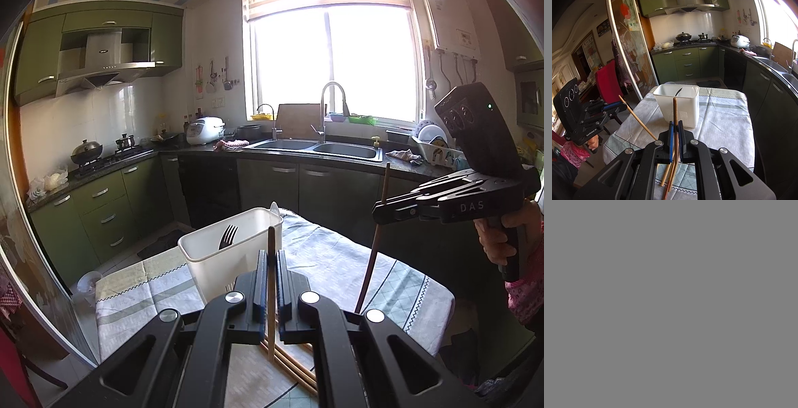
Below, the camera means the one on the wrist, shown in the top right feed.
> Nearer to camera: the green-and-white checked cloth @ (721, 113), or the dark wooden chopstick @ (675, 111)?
The dark wooden chopstick is closest.
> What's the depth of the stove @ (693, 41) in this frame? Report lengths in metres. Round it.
Roughly 1.7 m from the viewpoint.
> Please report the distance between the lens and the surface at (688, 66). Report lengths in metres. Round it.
Depth: 1.7 m.
